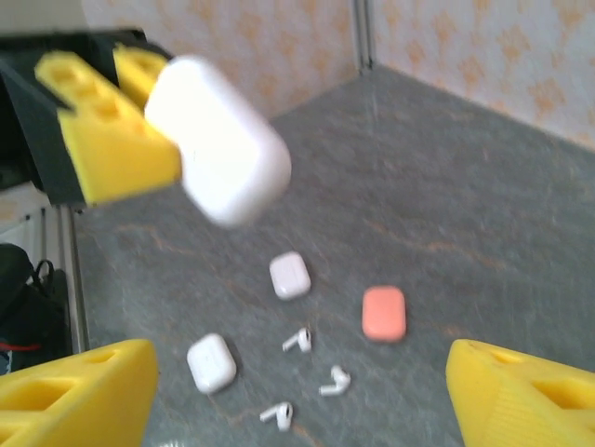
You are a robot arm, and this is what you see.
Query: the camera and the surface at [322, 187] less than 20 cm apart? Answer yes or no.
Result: no
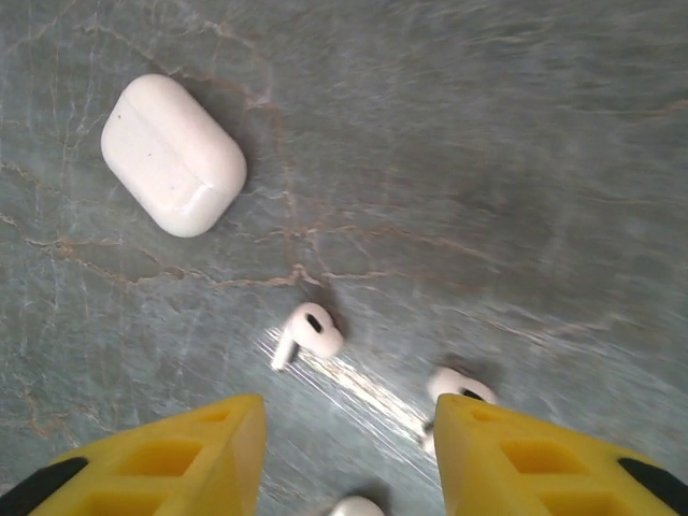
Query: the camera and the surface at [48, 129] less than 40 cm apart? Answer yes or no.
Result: yes
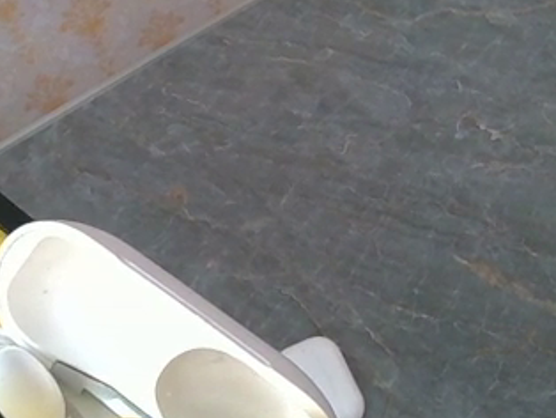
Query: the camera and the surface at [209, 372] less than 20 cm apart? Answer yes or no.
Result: yes
